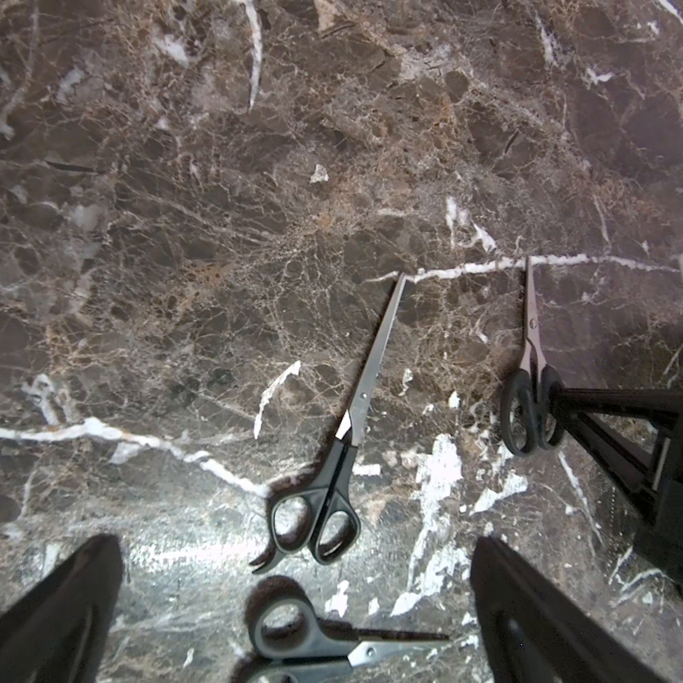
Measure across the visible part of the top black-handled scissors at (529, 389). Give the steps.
Physical size ≈ 9.9 cm
Edges: (525, 291), (533, 451)
Apparent size = sqrt((533 - 525)^2 + (451 - 291)^2) = 160 px
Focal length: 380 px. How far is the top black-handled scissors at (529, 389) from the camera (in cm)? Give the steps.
Distance = focal length * physical size / apparent size = 380 * 9.9 / 160 = 23.5 cm
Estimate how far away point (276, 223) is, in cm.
18.9
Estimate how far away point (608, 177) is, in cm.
26.6
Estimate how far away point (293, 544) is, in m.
0.198
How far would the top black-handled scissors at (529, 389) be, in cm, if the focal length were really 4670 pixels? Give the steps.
Distance = focal length * physical size / apparent size = 4670 * 9.9 / 160 = 289.0 cm
